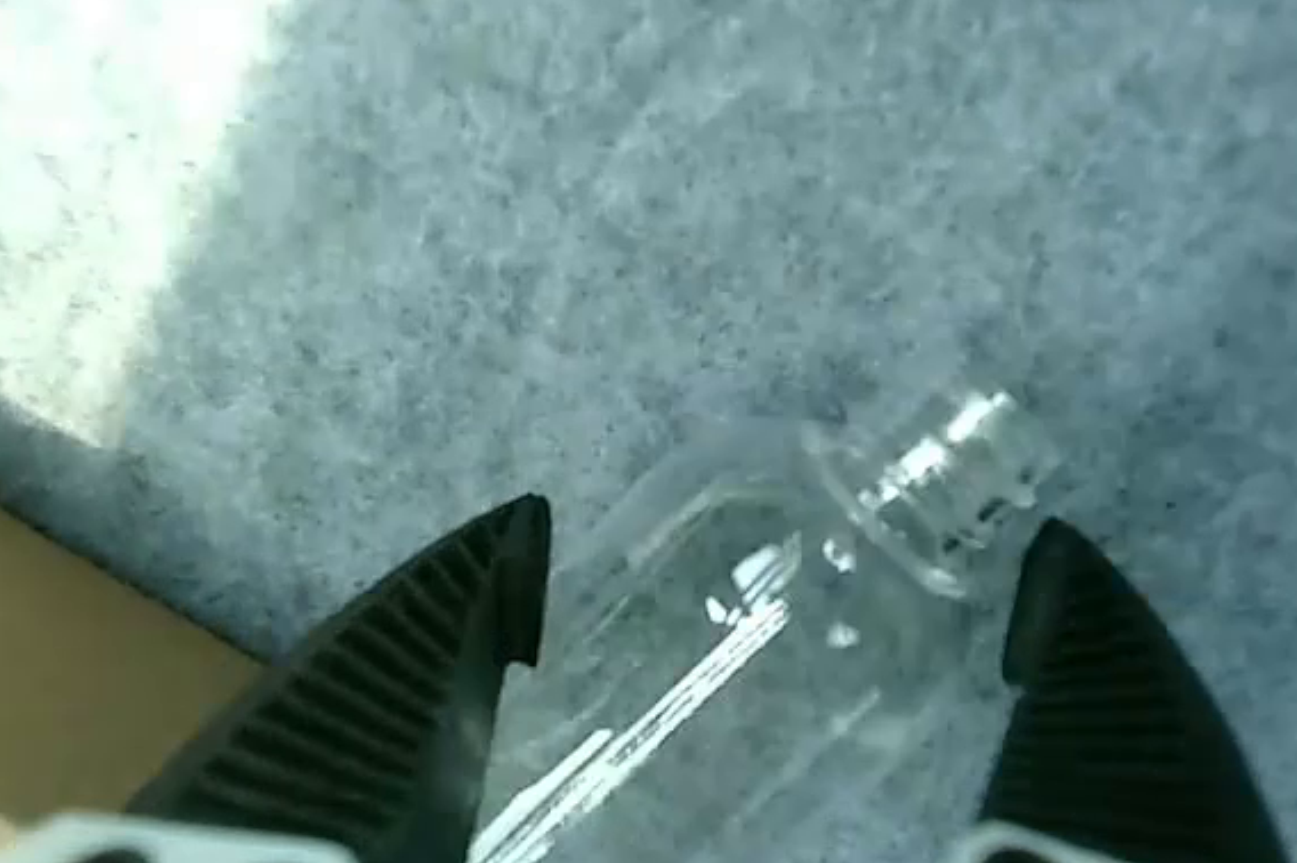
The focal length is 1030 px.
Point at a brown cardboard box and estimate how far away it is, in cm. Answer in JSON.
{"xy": [35, 686], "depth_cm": 12.6}
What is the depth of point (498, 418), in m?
0.14
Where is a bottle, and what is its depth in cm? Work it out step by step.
Position in the image: (766, 633)
Edges: (579, 566), (923, 726)
Apparent span = √((923 - 579)² + (726 - 566)²) = 379 px
Real span ≈ 5.3 cm
Depth = focal length × real span / apparent span = 1030 × 5.3 / 379 = 14.4 cm
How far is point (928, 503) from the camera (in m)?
0.13
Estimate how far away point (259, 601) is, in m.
0.15
